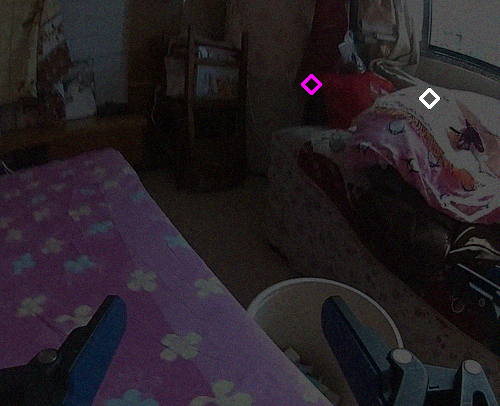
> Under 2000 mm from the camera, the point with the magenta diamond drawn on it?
yes
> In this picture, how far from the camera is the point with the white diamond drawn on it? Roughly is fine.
It's roughly 770 mm from the lens.
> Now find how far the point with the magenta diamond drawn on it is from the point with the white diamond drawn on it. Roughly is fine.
Around 769 mm, point to point.
